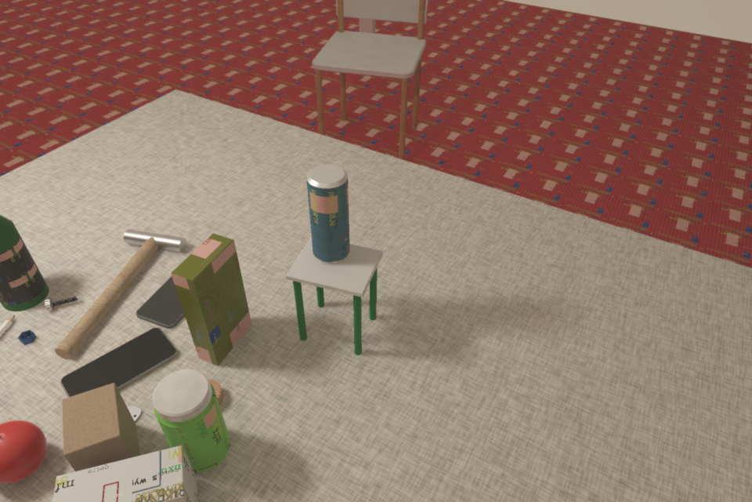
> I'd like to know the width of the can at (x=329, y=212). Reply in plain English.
Close to 5.0 cm.
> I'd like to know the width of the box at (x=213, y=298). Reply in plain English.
Close to 9.4 cm.
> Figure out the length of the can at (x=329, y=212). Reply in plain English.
Around 13.7 cm, longest side.
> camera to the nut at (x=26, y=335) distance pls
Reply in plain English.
Depth: 82.6 cm.
